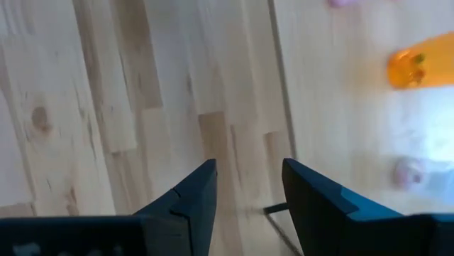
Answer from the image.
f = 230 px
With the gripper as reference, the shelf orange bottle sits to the right.
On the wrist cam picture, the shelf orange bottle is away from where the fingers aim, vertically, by 4 cm up.
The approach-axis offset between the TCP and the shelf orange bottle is 11 cm.
